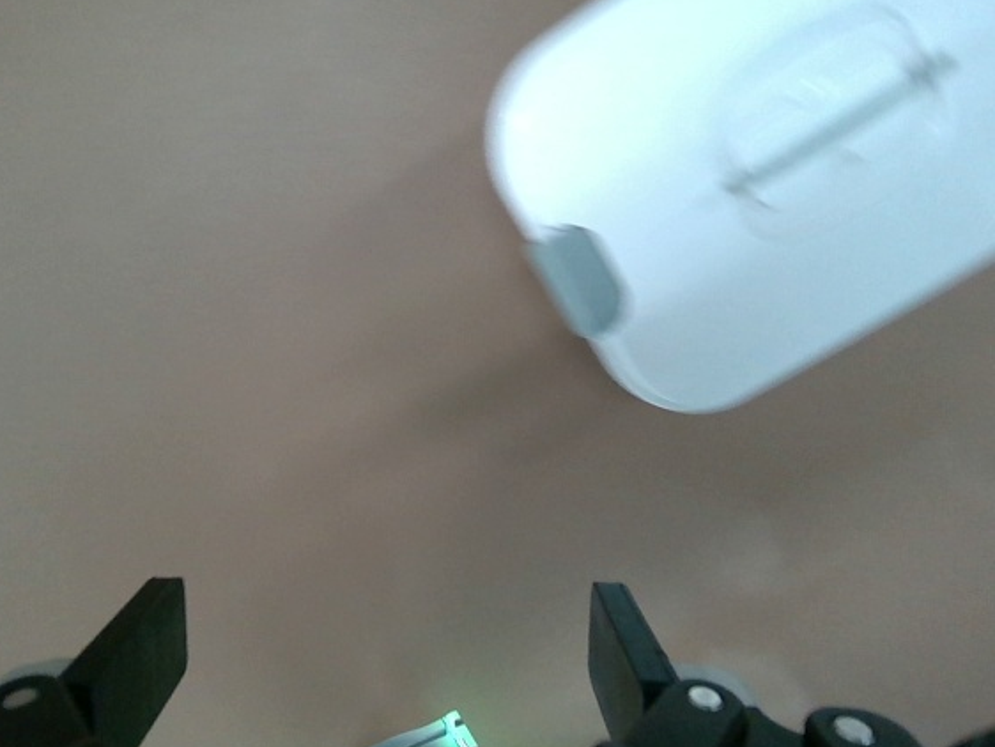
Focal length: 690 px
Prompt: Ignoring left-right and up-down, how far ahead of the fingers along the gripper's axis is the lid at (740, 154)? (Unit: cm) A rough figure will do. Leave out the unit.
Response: 22

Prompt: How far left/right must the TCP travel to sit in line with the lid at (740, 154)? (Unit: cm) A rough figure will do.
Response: 18 right

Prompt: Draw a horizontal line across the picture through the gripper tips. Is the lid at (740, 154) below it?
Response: no

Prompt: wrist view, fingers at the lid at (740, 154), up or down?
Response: up

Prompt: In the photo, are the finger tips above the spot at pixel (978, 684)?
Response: yes

